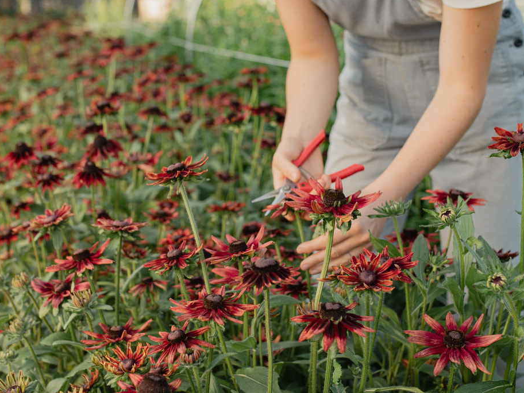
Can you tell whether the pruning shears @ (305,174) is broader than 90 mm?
No.
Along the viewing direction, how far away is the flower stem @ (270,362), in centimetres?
~79.1 cm.
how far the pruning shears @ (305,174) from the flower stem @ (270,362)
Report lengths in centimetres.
~41.4 cm.
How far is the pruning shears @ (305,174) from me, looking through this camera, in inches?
~44.5 in.
